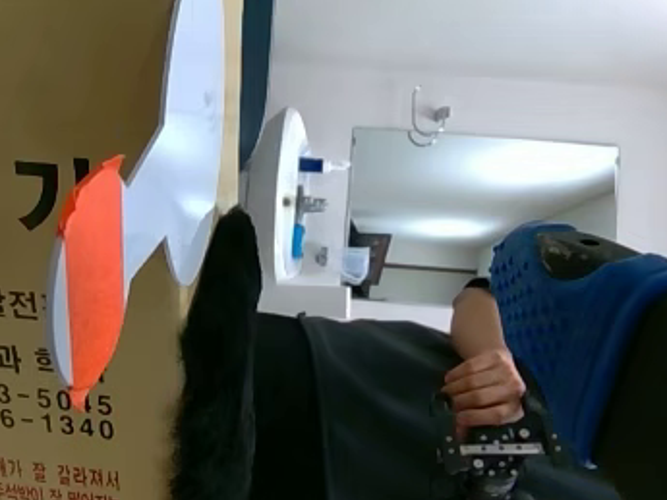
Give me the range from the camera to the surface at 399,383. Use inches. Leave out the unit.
46.7
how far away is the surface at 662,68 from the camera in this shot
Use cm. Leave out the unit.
262.3
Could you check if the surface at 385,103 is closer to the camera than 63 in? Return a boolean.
False
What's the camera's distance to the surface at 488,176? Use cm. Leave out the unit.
294.8
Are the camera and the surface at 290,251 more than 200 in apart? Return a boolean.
False
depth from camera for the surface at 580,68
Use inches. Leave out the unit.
106.0
